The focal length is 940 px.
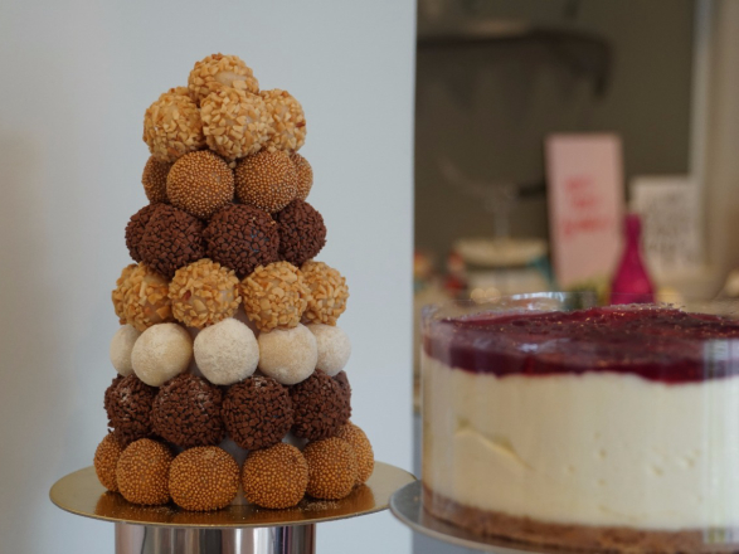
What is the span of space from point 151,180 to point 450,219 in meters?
2.44

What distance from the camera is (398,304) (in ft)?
3.52

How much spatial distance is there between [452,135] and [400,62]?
2044 millimetres

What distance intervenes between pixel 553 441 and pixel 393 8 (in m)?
0.69

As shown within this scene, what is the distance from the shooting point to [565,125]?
3.31 meters

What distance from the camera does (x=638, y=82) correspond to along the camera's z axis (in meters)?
3.50

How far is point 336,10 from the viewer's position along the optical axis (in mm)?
1014

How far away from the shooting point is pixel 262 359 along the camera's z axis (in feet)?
2.12

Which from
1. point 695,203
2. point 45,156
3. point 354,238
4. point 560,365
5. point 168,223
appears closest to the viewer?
point 560,365

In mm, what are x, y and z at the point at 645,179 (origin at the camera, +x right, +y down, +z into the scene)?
(1037, -367, 3537)

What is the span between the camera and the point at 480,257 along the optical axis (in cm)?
298

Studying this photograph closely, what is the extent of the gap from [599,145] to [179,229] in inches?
115

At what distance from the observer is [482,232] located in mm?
3137

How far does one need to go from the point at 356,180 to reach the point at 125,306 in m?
0.43

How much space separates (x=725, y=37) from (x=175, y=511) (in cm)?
354

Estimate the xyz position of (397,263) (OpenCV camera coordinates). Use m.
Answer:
(0.03, -0.02, 1.07)

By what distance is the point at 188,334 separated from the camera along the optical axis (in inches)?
25.7

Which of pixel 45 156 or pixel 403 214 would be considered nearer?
pixel 45 156

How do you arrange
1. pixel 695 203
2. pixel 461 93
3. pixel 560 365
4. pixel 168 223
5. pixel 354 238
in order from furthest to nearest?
pixel 695 203 > pixel 461 93 > pixel 354 238 > pixel 168 223 > pixel 560 365

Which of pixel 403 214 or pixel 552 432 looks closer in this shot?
pixel 552 432

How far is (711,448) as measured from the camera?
0.49m

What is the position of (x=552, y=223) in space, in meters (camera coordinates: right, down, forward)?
(0.63, -0.18, 3.23)
